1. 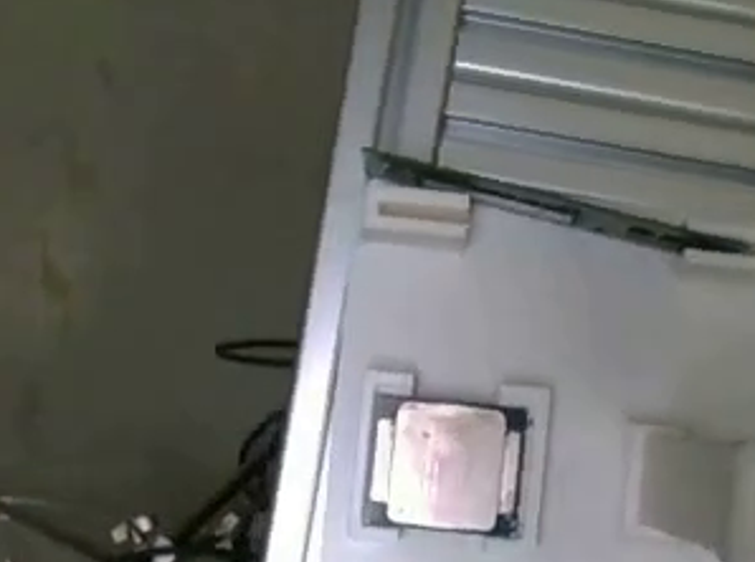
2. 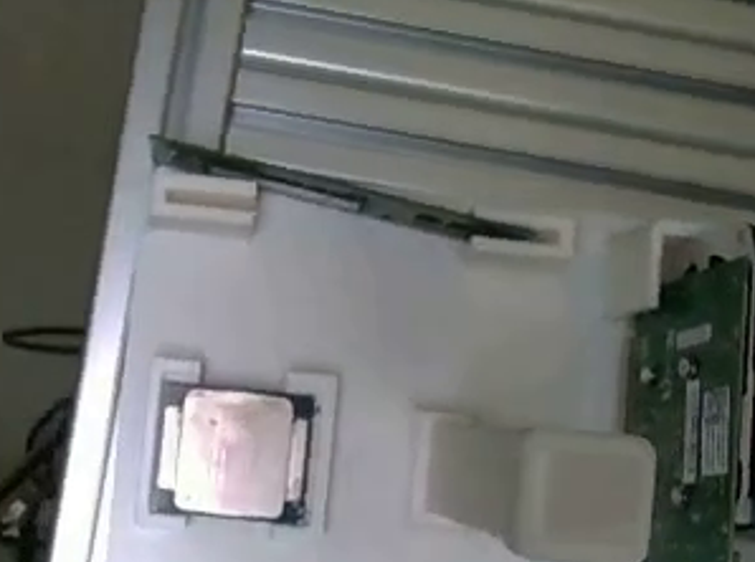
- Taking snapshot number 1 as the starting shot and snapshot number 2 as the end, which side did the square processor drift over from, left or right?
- right
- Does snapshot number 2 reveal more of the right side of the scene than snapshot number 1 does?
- yes
